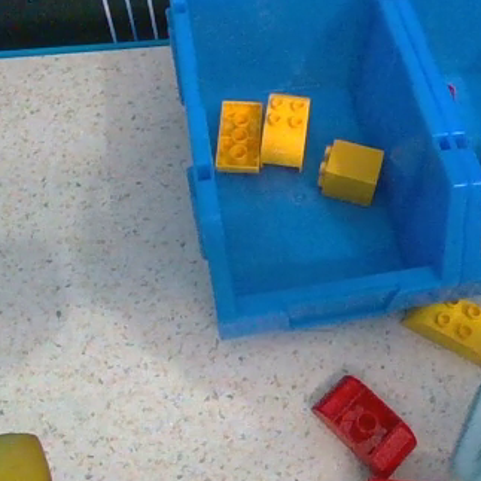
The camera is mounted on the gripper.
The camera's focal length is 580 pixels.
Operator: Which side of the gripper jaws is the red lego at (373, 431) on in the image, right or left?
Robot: right
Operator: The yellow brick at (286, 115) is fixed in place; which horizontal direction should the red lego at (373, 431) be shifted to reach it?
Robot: left
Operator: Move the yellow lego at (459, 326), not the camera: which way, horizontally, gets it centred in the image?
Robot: left
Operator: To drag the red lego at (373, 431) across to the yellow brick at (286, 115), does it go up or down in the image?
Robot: up
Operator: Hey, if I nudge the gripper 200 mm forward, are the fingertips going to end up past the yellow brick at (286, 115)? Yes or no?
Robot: no
